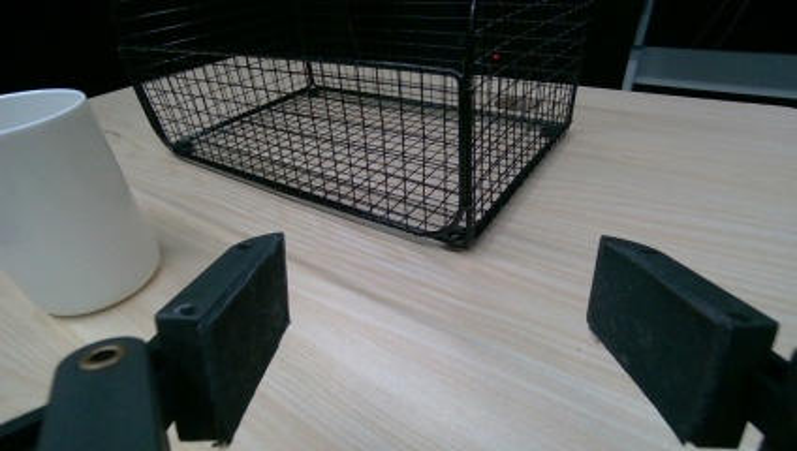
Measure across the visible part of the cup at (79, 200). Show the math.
True span ≈ 11.6 cm
Endpoints: (79, 91), (79, 314)
Apparent span = 314 - 91 = 223 px
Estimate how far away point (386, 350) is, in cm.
18.8
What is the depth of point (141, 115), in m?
0.498
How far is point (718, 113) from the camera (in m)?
0.381
